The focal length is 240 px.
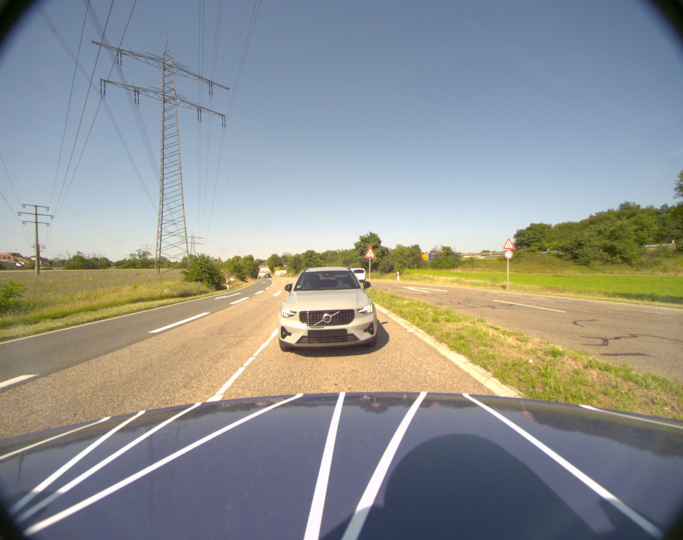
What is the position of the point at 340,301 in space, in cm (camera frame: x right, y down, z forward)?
(-4, 56, 464)

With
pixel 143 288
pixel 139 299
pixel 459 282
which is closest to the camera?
pixel 139 299

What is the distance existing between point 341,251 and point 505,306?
50.5 m

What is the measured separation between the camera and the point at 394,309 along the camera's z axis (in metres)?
8.75

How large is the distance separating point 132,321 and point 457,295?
50.2 ft

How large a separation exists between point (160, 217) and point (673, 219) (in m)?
68.2

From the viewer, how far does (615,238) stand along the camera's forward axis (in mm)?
40104

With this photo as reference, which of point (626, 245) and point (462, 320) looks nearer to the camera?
point (462, 320)

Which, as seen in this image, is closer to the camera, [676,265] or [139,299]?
[139,299]

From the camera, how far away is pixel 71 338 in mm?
6850

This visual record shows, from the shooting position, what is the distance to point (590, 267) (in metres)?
40.5

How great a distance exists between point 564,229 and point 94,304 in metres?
101

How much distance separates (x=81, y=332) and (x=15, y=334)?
6.31 feet

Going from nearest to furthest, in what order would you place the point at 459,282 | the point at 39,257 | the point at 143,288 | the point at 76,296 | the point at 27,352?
the point at 27,352, the point at 76,296, the point at 143,288, the point at 459,282, the point at 39,257

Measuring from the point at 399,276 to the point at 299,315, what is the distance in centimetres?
3314

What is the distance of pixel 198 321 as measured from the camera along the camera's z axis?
865 cm

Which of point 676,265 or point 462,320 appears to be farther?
point 676,265

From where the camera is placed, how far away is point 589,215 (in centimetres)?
7175

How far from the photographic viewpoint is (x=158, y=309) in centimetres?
1208

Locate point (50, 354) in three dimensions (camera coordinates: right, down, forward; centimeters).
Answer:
(-662, 185, 543)

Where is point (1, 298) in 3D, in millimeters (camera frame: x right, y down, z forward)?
(-14158, 1052, 9962)

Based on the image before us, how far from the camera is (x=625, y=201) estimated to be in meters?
68.2

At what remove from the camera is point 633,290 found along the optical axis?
16800 mm
